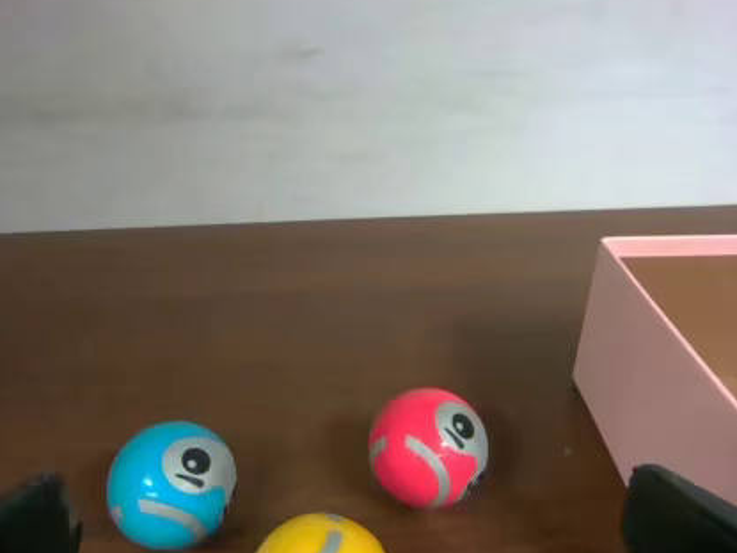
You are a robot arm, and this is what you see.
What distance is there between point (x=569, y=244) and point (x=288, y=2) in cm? 34.5 cm.
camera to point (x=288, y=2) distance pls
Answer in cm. 52.5 cm.
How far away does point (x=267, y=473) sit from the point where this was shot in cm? 31.8 cm.
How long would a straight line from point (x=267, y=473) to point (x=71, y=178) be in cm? 42.8 cm.
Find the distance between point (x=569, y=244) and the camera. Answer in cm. 56.2 cm.
